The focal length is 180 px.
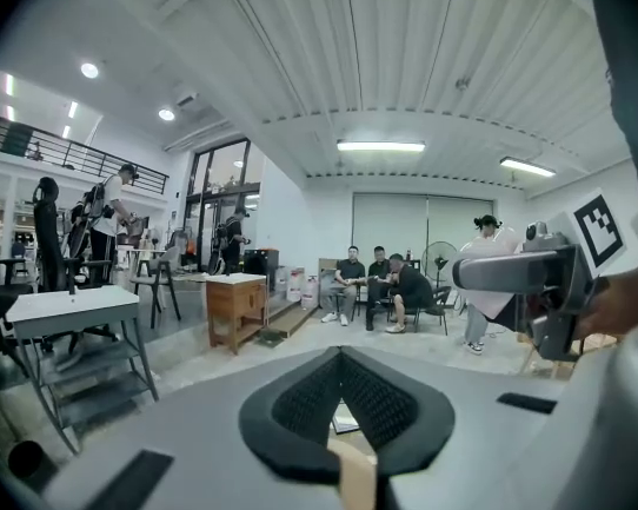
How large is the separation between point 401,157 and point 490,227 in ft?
6.633

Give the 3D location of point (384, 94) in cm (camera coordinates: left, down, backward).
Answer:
(-69.1, -180.3, -149.1)

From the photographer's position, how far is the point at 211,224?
17.516 feet

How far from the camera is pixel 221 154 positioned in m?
5.451

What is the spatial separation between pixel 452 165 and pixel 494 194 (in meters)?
1.567

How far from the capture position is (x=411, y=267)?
227.9 centimetres

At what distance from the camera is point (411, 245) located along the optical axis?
3.575 metres

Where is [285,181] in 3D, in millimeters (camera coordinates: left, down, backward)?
(852, -1814, -4218)

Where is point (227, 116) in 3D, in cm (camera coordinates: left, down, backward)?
(112.4, -165.0, -169.5)

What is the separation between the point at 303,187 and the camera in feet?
13.258

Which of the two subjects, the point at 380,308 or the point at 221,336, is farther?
the point at 380,308

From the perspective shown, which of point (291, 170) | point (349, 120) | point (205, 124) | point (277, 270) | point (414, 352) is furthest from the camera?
point (205, 124)

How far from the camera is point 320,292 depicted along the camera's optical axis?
305.9cm

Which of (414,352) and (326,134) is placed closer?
(414,352)

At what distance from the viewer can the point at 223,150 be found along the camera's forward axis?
5455 millimetres

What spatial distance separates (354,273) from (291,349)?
1.649m

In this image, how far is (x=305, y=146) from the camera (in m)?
2.746

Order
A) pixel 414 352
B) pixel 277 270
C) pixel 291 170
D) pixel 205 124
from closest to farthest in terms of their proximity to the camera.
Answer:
pixel 414 352 < pixel 291 170 < pixel 277 270 < pixel 205 124

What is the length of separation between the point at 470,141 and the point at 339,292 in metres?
3.151

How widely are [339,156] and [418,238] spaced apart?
2.399m

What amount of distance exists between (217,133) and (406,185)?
6220 mm

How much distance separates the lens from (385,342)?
6.400 ft

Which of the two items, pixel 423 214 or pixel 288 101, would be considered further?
pixel 423 214
